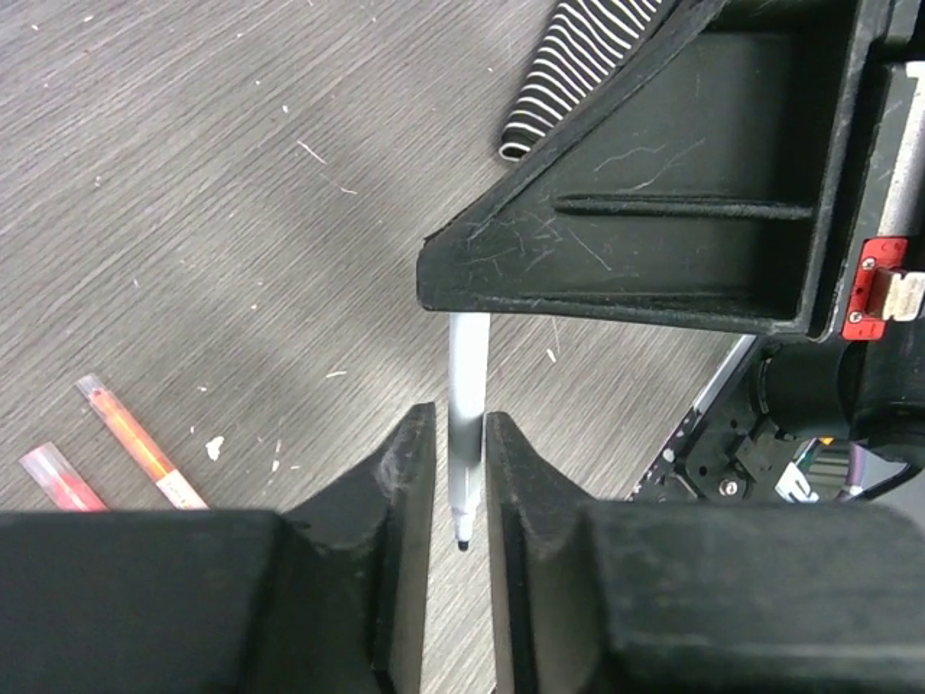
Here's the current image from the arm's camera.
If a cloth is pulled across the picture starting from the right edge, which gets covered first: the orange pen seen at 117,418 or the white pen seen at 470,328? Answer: the white pen
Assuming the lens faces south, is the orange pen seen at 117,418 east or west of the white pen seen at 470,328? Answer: east
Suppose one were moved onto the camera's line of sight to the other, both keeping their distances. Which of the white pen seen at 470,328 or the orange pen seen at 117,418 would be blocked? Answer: the orange pen
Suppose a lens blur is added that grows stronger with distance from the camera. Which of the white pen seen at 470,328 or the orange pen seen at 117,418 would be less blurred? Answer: the white pen
